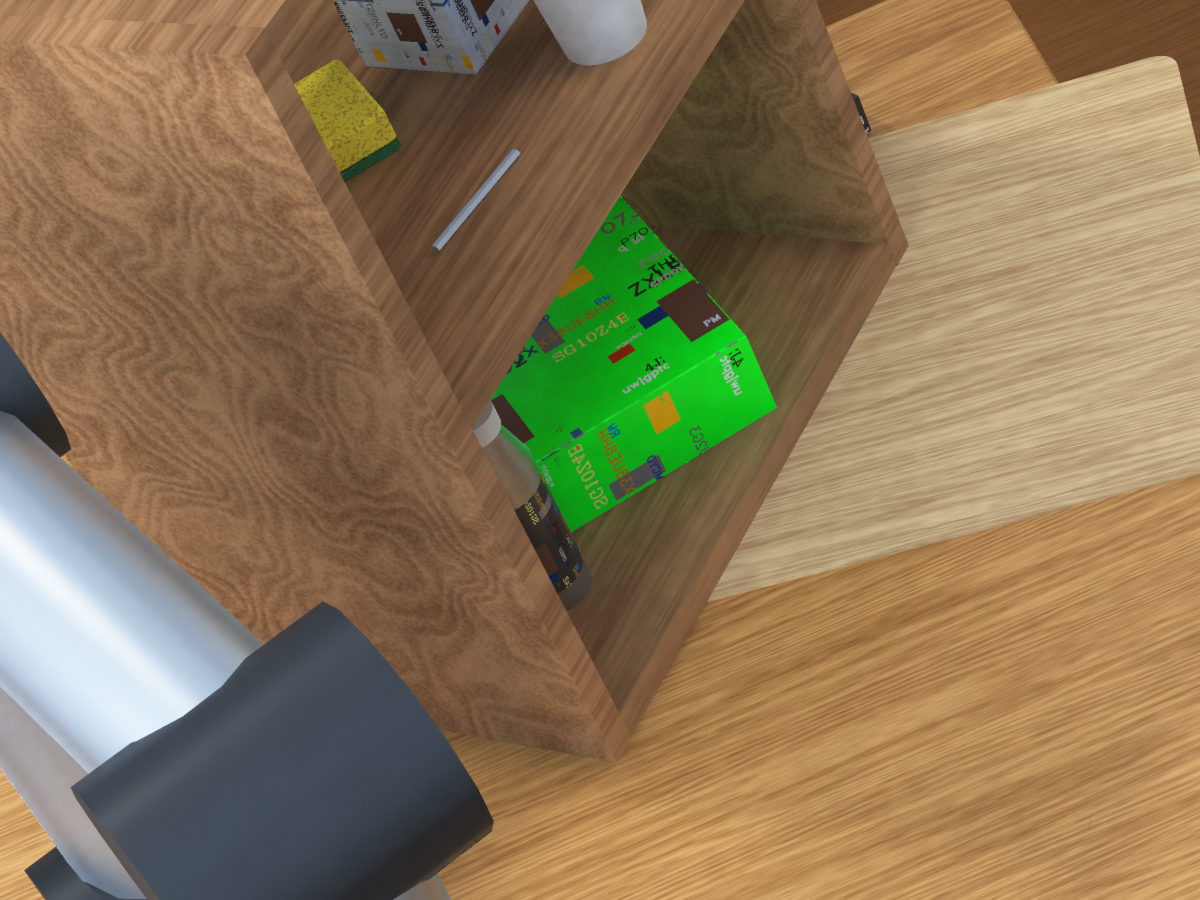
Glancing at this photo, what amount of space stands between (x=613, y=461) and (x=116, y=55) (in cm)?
46.8

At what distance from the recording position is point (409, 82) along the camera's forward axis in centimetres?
185.8

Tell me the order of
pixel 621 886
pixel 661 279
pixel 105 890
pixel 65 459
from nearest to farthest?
1. pixel 105 890
2. pixel 621 886
3. pixel 661 279
4. pixel 65 459

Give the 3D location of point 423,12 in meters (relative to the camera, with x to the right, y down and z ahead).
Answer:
(-0.094, -0.232, 1.822)

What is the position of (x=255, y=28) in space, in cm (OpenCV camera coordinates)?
(-15.0, -18.4, 150.2)

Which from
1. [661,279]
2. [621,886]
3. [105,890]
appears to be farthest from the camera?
[661,279]

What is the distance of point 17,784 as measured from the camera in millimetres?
1545

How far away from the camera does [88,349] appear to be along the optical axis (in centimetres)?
173.7

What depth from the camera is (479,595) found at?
174.4 cm

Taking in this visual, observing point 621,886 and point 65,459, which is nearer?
point 621,886

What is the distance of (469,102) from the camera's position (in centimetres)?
182.6

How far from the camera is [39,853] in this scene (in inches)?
75.29

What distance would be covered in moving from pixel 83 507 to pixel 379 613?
460 millimetres

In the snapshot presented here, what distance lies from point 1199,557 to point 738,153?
1.295 feet

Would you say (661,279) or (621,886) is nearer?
(621,886)

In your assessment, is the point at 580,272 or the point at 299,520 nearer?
the point at 299,520

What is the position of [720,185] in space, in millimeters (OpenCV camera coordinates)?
(71, -156, 2030)

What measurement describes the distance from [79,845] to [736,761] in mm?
379

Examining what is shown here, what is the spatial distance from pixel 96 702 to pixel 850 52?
1001 millimetres

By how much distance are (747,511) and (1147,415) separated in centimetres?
22.4

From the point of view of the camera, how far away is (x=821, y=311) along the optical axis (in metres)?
1.979

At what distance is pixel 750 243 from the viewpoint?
2044 millimetres

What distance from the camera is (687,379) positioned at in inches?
74.59
